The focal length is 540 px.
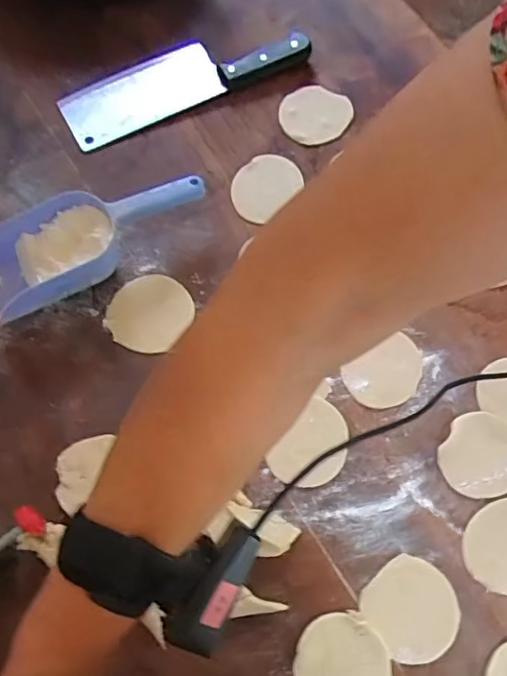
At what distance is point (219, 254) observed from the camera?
585 mm

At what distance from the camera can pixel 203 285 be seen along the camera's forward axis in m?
0.559

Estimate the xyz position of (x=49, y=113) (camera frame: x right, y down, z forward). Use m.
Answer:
(-0.214, -0.232, 0.666)

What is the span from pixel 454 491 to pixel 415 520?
47 millimetres

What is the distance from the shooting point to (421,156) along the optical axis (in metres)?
0.193

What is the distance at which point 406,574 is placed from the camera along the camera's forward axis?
42.6 centimetres

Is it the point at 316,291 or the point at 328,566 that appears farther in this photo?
the point at 328,566

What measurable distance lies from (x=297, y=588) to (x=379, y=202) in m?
0.350

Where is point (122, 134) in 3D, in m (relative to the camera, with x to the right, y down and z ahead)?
(-0.135, -0.211, 0.656)

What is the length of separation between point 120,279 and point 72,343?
0.081 metres

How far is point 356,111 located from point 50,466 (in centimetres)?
50.1

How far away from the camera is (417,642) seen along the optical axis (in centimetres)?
40.2

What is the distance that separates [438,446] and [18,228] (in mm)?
447

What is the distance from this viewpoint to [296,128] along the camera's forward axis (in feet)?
2.078

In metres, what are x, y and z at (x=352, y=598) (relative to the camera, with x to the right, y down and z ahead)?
(0.088, 0.226, 0.421)

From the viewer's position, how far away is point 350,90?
0.660m

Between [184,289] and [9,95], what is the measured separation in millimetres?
327

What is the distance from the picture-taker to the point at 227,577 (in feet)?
0.896

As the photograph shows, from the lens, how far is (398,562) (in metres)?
0.431
